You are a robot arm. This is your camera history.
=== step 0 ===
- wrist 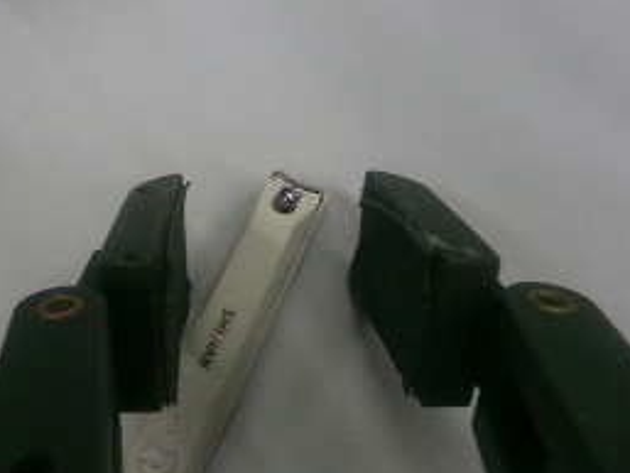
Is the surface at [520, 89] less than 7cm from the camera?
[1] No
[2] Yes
1
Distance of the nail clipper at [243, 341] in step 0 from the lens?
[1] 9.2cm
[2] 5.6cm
1
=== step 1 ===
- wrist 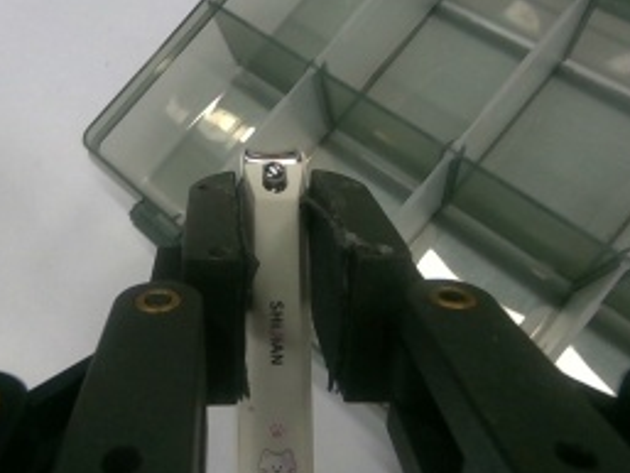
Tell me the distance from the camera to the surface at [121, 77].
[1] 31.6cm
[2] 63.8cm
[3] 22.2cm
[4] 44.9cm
3
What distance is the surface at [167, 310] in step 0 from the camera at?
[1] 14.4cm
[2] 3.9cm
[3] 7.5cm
3
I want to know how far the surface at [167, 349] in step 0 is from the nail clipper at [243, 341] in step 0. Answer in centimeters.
2.0cm
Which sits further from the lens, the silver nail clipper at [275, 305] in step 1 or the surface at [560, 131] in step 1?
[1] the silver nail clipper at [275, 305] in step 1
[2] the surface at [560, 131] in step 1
2
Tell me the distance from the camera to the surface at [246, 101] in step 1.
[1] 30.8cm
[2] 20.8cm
2
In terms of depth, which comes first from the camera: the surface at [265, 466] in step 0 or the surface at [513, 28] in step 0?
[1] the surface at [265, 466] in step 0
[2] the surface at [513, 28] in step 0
1
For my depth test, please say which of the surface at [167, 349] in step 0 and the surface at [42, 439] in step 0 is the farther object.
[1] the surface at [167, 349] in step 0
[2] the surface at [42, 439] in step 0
1
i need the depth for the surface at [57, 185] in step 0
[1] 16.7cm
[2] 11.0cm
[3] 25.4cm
2
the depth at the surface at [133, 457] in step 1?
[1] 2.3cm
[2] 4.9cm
2
